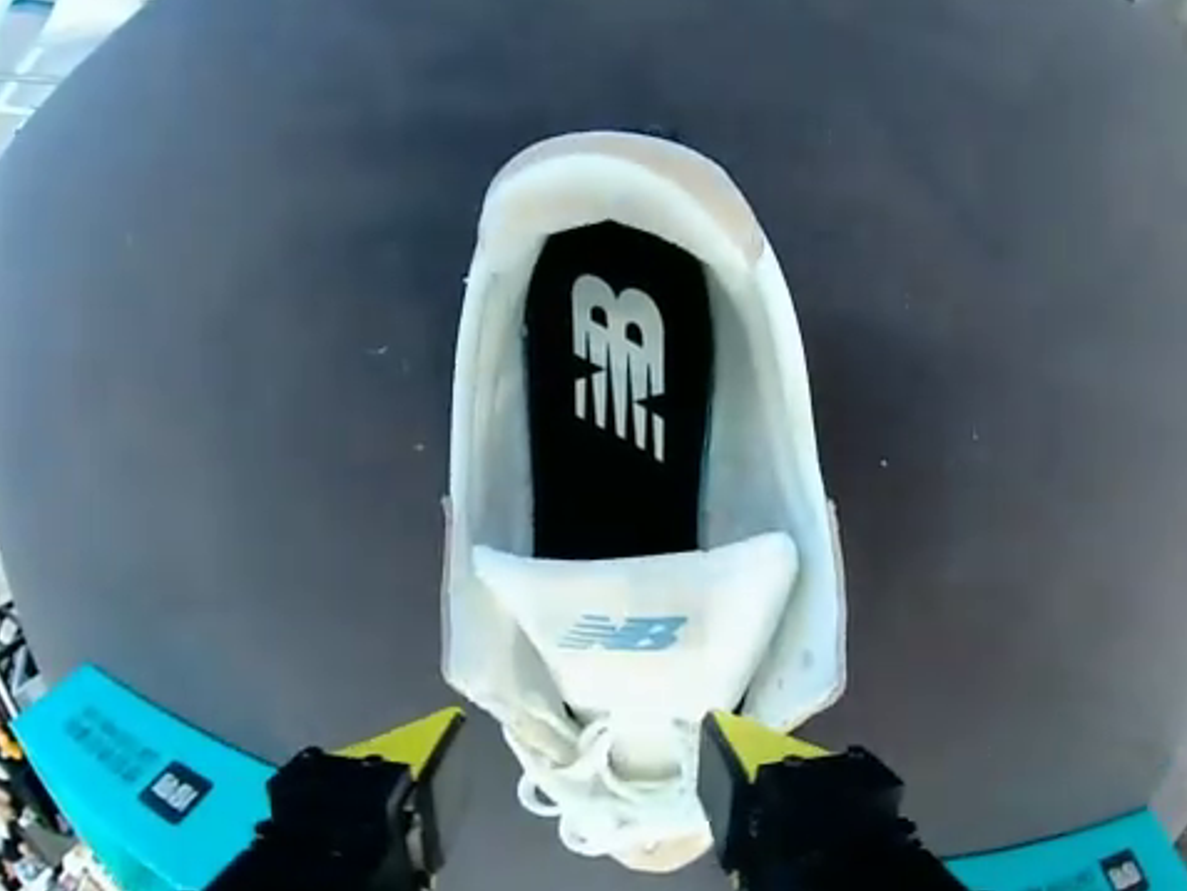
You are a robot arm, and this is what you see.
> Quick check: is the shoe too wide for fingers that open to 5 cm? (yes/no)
Yes.
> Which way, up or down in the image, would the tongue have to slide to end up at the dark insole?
Up.
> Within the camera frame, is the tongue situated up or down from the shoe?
Down.
